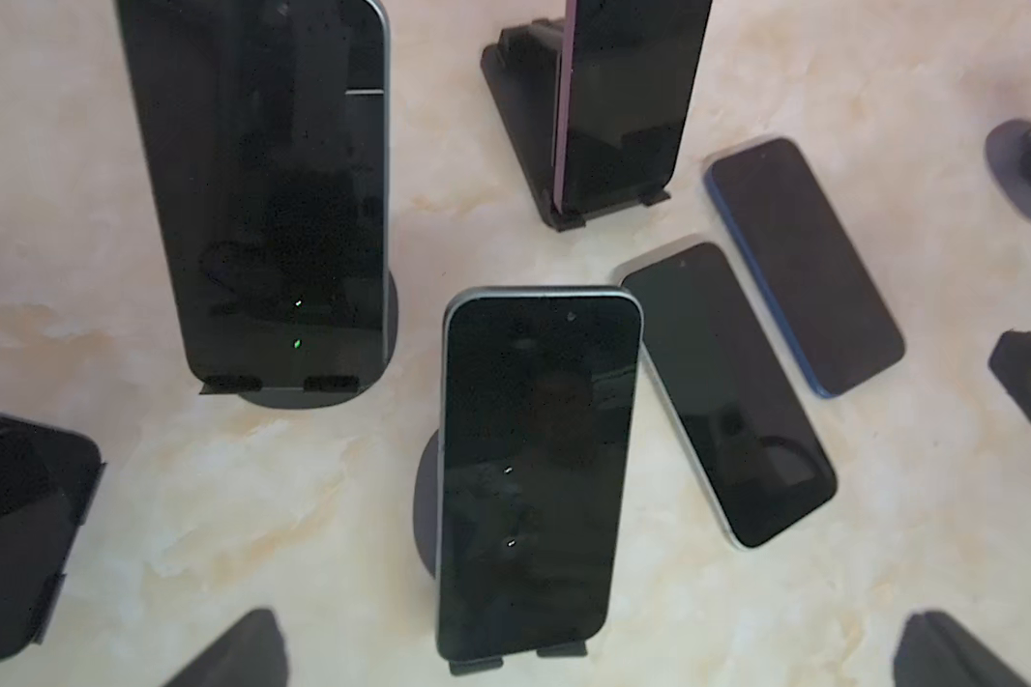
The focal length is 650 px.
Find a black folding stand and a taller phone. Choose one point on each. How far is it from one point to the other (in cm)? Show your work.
Black folding stand: at (521, 100), depth ≈ 37.8 cm
Taller phone: at (260, 170), depth ≈ 20.5 cm
Gap across the image ≈ 9.1 cm
Depth gap = 37.8 - 20.5 = 17.3 cm
Distance = √(gap across the image² + depth gap²) = √(9.1² + 17.3²) = 19.5 cm
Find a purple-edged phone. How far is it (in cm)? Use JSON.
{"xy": [642, 49], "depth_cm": 29.1}
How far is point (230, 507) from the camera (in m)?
0.277
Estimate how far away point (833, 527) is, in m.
0.342
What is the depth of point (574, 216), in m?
0.345
